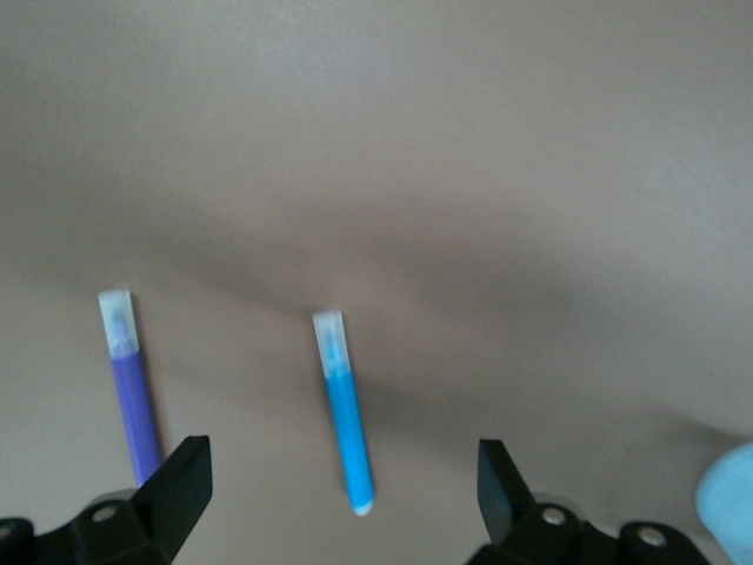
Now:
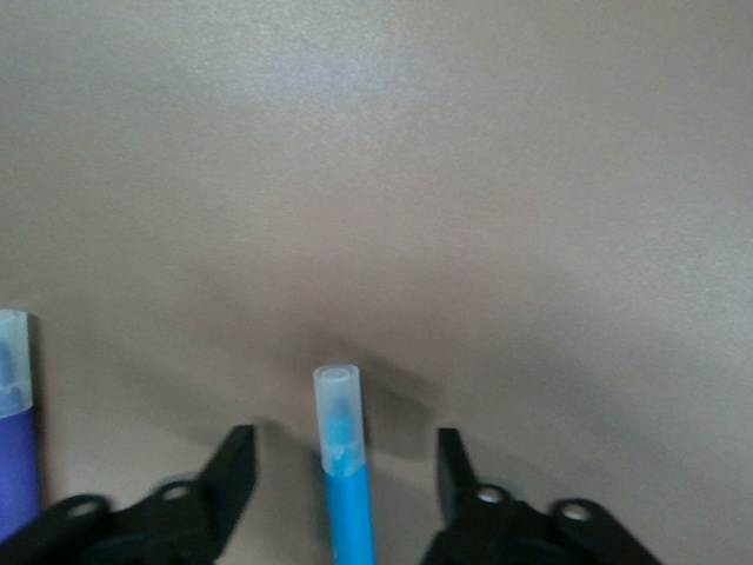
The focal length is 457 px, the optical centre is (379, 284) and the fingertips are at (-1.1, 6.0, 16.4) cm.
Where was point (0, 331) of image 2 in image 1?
[115, 304]
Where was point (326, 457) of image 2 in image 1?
[325, 367]
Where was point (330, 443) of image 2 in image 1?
[326, 358]
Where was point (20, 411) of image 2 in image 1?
[133, 353]
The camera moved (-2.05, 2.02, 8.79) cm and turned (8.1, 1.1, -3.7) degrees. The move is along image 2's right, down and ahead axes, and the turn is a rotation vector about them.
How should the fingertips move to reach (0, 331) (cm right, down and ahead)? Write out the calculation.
In image 1: (115, 304)
Lens distortion: small
Without the rotation = (115, 304) rotated by (-8.1, -1.1, 3.7) degrees = (97, 352)
Shift in x = 97 − 0 = 97 px
Pixels from centre = 97 − 379 = -282 px
Depth = (focal length × move right − pixels from centre × move ahead) / shift = (457 × (-2.05) − (-282) × 8.79) / 97 = (-936.85 − (-2478.78)) / 97 = 1541.93 / 97 = 15.9 cm
Right of the camera = (x − centre x) × depth / focal length = (0 − 379) × 15.9 / 457 = -13.2 cm
Down from the camera = (y − centre y) × depth / focal length = (331 − 284) × 15.9 / 457 = 1.6 cm
From the fingertips = (right, down, depth) − fingertips = (-13.2, 1.6, 15.9) − (-1.1, 6.0, 16.4) = (-12.1, -4.4, -0.5) cm
Would closing now pinch that exact spot? no
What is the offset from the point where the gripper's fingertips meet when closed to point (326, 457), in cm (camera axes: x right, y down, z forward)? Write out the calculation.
In image 1: (325, 367)
Lens distortion: small
Without the rotation = (325, 367) rotated by (-8.1, -1.1, 3.7) degrees = (306, 432)
Shift in y = 432 − 457 = -25 px
Pixels from centre = 432 − 284 = 148 px
Depth = (focal length × move down − pixels from centre × move ahead) / shift = (457 × 2.02 − 148 × 8.79) / (-25) = (923.14 − 1300.92) / (-25) = -377.78 / (-25) = 15.1 cm
Right of the camera = (x − centre x) × depth / focal length = (326 − 379) × 15.1 / 457 = -1.8 cm
Down from the camera = (y − centre y) × depth / focal length = (457 − 284) × 15.1 / 457 = 5.7 cm
From the fingertips = (right, down, depth) − fingertips = (-1.8, 5.7, 15.1) − (-1.1, 6.0, 16.4) = (-0.7, -0.3, -1.3) cm
Would closing now pinch that exact spot? yes
